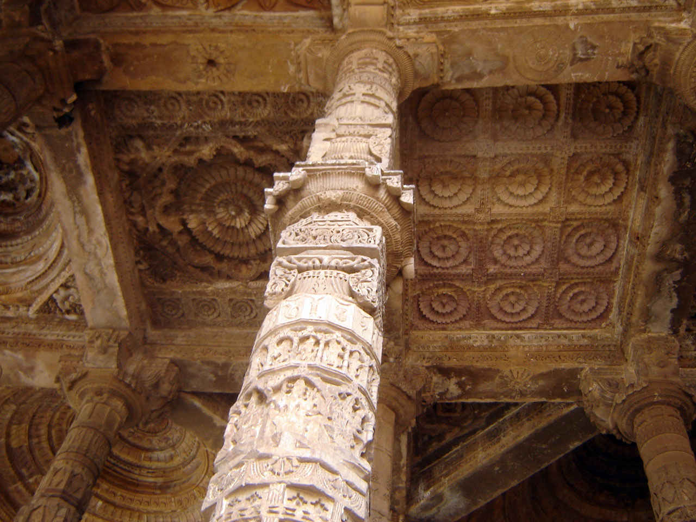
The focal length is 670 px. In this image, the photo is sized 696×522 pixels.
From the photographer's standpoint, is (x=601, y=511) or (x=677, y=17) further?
(x=601, y=511)

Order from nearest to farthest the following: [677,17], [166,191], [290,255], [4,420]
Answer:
[290,255], [677,17], [166,191], [4,420]

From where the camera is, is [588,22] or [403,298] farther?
[403,298]

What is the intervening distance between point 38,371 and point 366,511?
5.12 meters

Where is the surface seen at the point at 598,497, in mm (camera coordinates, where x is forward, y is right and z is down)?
(8047, 3003, 2840)

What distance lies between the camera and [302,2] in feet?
17.6

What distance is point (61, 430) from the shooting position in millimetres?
7578

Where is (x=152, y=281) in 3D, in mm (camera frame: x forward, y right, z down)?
(6414, -1869, 200)

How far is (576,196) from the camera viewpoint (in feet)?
19.5

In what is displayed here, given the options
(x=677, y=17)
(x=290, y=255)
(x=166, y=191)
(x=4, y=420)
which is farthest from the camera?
(x=4, y=420)

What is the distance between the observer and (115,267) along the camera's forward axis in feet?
20.0

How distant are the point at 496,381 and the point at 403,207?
9.31 feet

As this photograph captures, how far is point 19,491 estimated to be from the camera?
23.8ft

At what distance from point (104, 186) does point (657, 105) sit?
15.4 ft

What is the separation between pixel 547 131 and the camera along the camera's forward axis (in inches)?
226

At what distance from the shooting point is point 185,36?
539cm

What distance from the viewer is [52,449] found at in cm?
751

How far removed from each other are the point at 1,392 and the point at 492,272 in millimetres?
5362

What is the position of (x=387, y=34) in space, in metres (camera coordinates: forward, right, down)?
(4.99, 0.29, -1.69)

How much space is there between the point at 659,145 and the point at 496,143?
129 centimetres

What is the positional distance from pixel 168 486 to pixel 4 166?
3.76m

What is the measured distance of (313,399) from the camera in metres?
2.38

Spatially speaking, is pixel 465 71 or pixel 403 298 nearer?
pixel 465 71
